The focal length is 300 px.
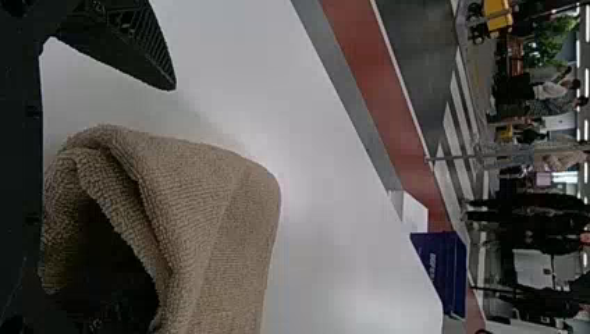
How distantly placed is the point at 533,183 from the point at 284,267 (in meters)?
8.923

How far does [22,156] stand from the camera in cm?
8.5

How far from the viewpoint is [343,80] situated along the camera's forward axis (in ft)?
7.143

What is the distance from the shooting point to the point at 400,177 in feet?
9.315

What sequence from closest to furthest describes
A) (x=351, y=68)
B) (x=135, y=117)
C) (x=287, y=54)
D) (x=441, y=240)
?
(x=135, y=117)
(x=287, y=54)
(x=441, y=240)
(x=351, y=68)

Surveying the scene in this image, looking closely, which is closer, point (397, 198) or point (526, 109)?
point (397, 198)

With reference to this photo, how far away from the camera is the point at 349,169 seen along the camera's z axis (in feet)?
1.440

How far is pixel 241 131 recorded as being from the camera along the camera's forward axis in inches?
11.24

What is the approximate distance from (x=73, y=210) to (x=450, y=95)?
5.173m

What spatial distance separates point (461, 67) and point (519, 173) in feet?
11.562

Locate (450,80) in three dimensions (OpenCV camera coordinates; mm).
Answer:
(2428, -1344, 4692)

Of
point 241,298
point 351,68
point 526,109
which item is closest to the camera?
point 241,298

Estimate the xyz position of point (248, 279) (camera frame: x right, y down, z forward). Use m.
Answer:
(-0.039, 0.094, 0.249)

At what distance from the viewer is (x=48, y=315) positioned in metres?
0.091

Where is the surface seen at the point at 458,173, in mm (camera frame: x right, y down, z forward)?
(2538, 117, 4659)

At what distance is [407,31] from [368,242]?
3455 millimetres

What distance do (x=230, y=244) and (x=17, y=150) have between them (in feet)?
0.527

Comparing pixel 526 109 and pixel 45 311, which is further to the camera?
pixel 526 109

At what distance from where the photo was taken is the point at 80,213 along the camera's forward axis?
158 mm

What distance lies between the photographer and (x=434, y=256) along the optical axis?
2029mm

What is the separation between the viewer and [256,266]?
25.9 centimetres

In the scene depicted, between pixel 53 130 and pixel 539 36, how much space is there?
1026.0 cm

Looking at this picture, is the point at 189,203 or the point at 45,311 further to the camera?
the point at 189,203
